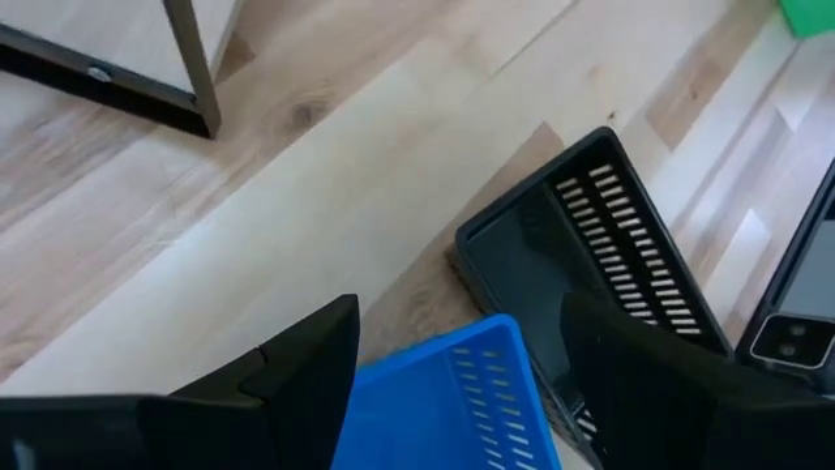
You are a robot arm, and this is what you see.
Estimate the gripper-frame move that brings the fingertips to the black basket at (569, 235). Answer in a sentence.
The gripper should go 0.084 m right, 0.034 m down and 0.158 m forward.

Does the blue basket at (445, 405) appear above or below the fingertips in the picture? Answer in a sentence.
The blue basket at (445, 405) appears below the fingertips in the picture.

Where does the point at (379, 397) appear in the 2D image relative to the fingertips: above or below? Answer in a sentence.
In the 2D image, the point at (379, 397) is below the fingertips.

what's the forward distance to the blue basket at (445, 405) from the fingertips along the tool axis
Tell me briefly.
0.087 m ahead.

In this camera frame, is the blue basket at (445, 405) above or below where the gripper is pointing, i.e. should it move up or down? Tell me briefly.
Needs to go down.

